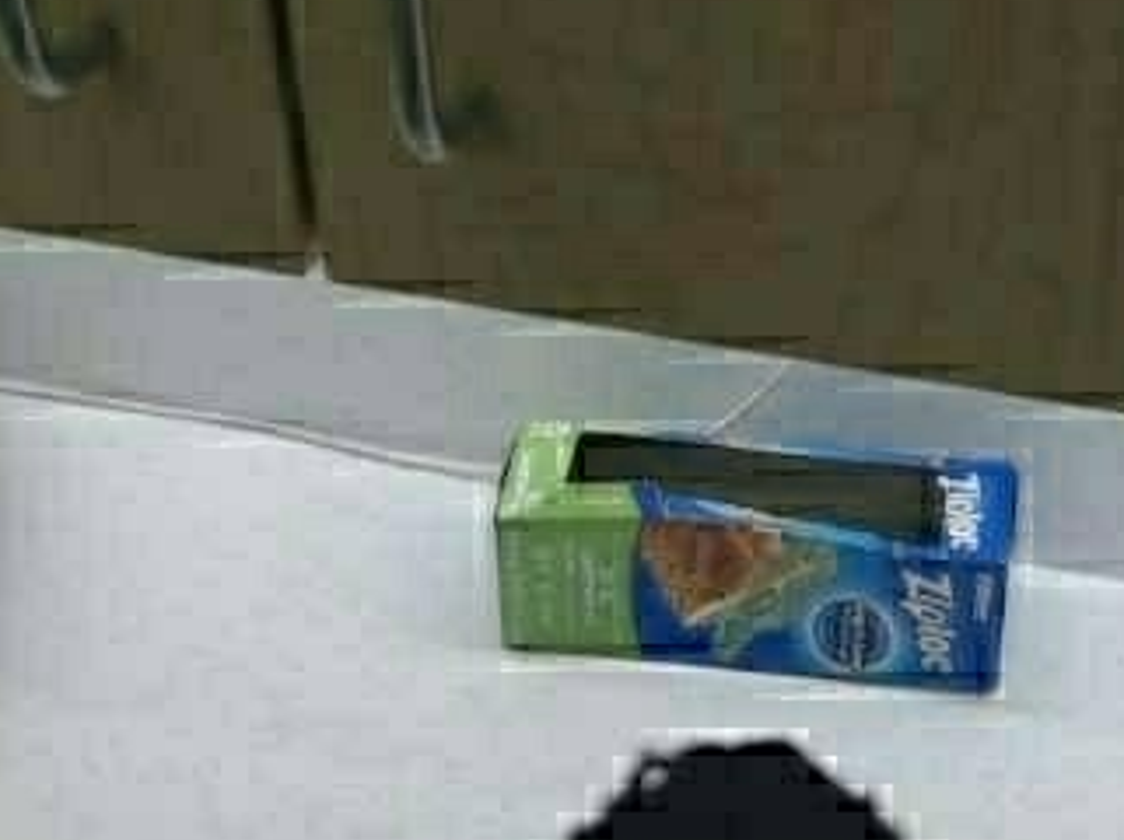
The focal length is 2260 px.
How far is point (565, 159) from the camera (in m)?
0.386
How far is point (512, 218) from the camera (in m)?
0.396
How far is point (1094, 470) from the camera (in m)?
0.761
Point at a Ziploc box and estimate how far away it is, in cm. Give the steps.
Location: (691, 551)
Opposite edges: (498, 529), (1006, 578)
Size in the image = √((1006 − 498)² + (578 − 529)²) = 510 px
Real size ≈ 16.7 cm
Depth = focal length × real size / size in the image = 2260 × 16.7 / 510 = 74.0 cm
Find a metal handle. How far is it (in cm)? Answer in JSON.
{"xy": [50, 71], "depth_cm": 39.5}
